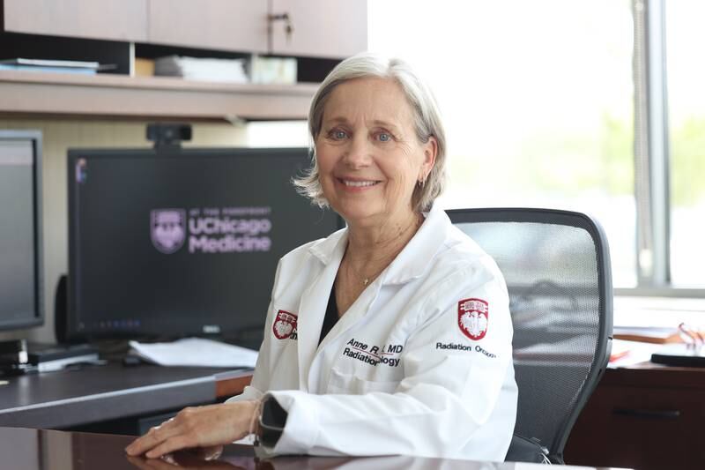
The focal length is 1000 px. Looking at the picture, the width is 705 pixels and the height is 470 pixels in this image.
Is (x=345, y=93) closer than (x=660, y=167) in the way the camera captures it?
Yes

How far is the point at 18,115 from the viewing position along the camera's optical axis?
2551mm

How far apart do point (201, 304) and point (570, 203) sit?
1344mm

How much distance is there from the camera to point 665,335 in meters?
2.33

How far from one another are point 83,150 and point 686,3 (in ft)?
6.06

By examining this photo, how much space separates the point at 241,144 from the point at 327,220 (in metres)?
0.69

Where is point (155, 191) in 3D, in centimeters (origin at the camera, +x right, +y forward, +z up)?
(-51, 259, 11)

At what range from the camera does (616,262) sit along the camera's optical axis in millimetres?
3195

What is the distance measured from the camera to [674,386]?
6.62ft

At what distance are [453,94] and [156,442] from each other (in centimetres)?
234

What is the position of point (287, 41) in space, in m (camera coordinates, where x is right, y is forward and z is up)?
(-0.18, 2.78, 0.54)

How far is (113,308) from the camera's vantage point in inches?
100.0

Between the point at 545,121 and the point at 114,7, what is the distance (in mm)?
1489

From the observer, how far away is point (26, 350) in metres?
2.42

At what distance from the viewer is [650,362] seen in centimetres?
208

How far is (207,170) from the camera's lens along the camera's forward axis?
8.59ft

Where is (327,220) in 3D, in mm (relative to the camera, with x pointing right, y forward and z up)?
(-66, 2631, 39)

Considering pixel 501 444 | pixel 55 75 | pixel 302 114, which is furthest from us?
pixel 302 114

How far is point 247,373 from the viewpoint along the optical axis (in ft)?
7.54

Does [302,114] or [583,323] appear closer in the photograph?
[583,323]

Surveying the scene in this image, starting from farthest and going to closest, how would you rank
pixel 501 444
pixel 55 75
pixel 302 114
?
pixel 302 114
pixel 55 75
pixel 501 444

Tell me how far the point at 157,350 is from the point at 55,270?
0.55m

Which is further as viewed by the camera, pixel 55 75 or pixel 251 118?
pixel 251 118
